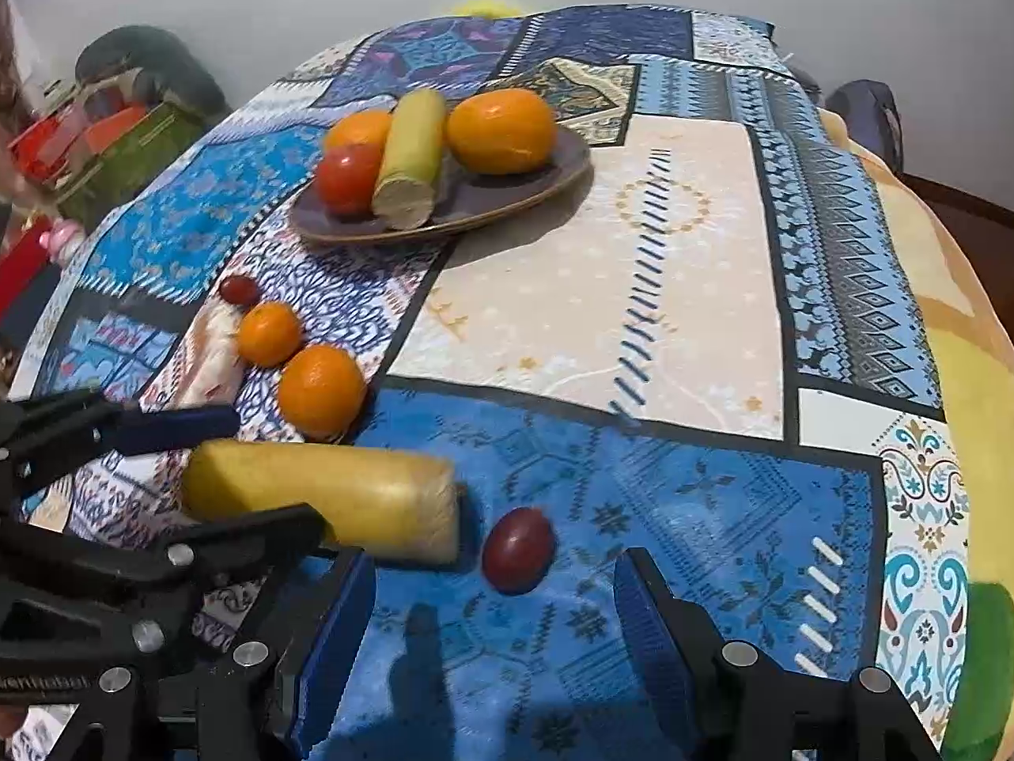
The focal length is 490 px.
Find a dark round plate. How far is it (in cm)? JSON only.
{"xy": [472, 198], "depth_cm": 26.3}
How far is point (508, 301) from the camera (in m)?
0.215
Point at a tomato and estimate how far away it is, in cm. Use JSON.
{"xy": [345, 177], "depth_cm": 24.7}
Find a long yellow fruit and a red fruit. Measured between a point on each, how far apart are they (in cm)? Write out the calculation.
Long yellow fruit: pixel (384, 502), depth ≈ 14.2 cm
Red fruit: pixel (520, 545), depth ≈ 14.9 cm
Difference across the image ≈ 4.3 cm
Depth difference = 14.9 - 14.2 = 0.7 cm
Straight-line distance = sqrt(difference across the image^2 + depth difference^2) = sqrt(4.3^2 + 0.7^2) = 4.4 cm
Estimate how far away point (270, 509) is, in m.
0.133
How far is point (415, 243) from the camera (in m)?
0.255
